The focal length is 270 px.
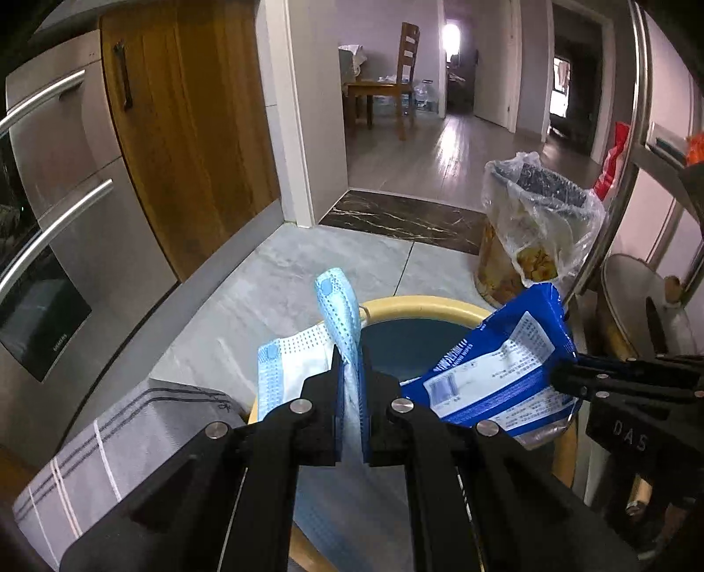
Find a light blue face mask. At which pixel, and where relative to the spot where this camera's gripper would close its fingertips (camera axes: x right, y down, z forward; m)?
[337, 308], offset (-0.004, -0.027, -0.021)

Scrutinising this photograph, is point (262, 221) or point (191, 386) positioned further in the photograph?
point (262, 221)

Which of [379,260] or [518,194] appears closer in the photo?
[518,194]

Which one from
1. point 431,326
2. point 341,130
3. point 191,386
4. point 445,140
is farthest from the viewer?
point 445,140

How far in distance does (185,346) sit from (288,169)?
55.7 centimetres

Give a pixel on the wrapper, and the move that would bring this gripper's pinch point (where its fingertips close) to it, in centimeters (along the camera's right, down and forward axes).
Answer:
(497, 365), offset (10.6, 2.0, 3.5)

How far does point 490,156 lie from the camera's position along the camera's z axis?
57.69 inches

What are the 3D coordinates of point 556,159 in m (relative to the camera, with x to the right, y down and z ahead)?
(1.847, -1.146, 1.673)

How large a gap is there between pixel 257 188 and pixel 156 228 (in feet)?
1.104

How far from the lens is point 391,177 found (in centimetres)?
112.3

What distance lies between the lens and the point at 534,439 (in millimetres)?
126

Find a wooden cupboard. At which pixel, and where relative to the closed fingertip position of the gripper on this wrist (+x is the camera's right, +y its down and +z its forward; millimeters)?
[189,123], offset (-335, -383, 291)

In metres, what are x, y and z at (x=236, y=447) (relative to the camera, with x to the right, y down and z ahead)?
(-0.032, 0.046, 0.063)

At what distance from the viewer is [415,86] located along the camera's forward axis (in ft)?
7.226

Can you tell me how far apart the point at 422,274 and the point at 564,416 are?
56.1 cm

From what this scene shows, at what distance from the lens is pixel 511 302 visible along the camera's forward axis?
0.170 m

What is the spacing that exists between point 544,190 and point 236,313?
0.791 m

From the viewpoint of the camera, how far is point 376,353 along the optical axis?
271 mm

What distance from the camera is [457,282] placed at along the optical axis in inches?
24.91

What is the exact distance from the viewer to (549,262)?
40.4cm

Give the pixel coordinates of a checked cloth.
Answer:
(110, 449)
